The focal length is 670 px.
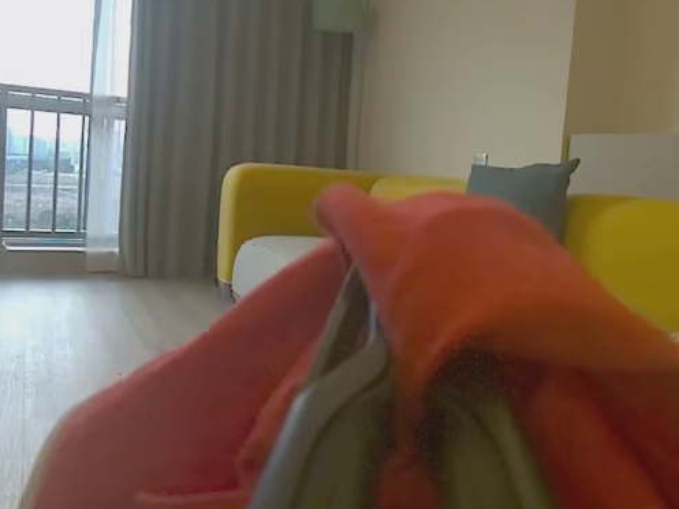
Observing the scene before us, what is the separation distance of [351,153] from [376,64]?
1.788 feet

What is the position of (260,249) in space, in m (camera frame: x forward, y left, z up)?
(2.611, 0.296, 0.024)

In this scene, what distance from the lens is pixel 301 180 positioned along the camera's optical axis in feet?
9.39

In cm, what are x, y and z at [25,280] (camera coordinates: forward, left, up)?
(325.0, 141.8, -11.0)

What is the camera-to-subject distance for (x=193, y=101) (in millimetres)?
3457

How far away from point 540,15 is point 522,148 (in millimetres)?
501

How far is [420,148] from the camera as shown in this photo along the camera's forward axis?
3.16 metres

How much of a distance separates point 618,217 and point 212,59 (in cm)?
241.3

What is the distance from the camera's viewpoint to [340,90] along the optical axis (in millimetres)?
3772

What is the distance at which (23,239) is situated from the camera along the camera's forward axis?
334.8 centimetres

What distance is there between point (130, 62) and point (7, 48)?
528mm

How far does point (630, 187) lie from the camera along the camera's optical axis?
1935mm

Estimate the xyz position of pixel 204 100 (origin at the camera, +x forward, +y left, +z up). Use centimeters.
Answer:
(348.0, 68.8, 79.3)

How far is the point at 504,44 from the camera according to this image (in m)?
2.56

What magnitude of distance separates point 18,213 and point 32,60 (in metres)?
0.72

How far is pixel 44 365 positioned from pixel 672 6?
2318mm

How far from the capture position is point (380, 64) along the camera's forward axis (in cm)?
348.3

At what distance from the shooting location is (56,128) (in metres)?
3.31
